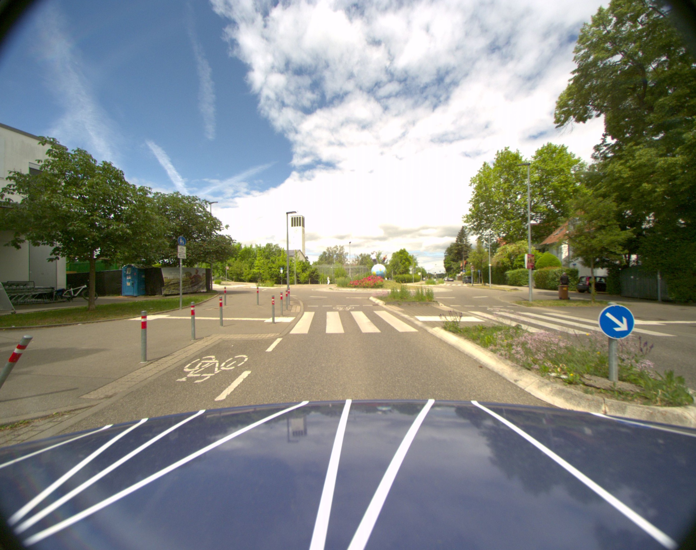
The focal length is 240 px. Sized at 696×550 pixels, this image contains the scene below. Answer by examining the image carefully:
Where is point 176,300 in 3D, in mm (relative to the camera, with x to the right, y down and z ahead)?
(-10648, 1379, 15037)

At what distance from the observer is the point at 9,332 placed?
7.13 m

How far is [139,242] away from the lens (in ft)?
32.8

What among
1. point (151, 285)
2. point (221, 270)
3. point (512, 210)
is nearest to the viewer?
point (151, 285)

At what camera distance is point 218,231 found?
67.6 feet

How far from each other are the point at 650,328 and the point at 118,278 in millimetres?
27708

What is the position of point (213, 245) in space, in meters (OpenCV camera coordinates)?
(-11.24, -2.63, 20.24)

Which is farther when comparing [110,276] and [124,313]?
[110,276]

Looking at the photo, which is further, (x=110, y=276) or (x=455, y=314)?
(x=110, y=276)

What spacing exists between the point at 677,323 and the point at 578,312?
276 centimetres

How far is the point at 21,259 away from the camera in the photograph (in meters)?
14.7

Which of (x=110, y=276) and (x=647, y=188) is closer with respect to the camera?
(x=647, y=188)

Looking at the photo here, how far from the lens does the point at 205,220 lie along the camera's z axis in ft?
60.1

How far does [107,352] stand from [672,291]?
23.3 meters

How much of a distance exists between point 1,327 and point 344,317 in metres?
11.2

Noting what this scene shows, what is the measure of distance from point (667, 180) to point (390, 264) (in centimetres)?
4744

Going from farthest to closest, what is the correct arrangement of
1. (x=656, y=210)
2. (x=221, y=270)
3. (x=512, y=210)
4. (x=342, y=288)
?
(x=221, y=270) → (x=512, y=210) → (x=342, y=288) → (x=656, y=210)

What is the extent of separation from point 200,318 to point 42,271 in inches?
593

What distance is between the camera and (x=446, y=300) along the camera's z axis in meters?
15.6

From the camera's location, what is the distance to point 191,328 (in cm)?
783

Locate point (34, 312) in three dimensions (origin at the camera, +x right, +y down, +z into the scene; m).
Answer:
(-14.23, 1.57, 11.05)

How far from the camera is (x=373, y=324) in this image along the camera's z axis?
8.44 meters

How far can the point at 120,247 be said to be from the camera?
10.5 meters
